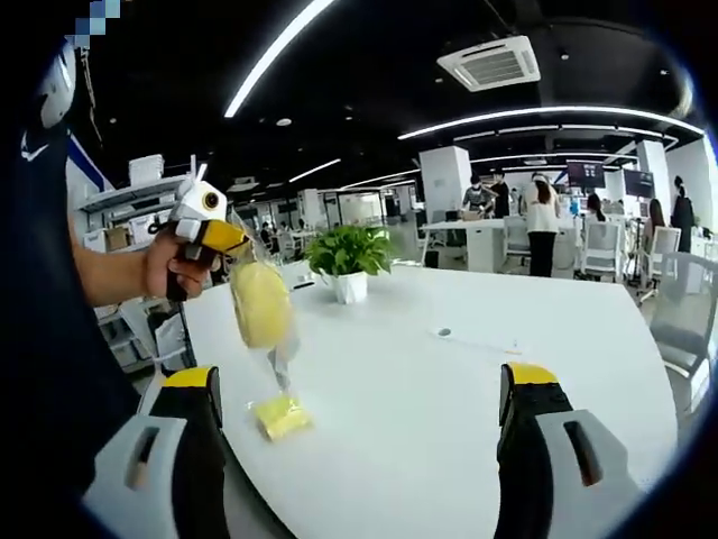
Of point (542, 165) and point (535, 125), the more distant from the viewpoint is point (542, 165).
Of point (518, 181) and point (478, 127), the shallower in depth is point (478, 127).
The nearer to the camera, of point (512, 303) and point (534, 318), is point (534, 318).
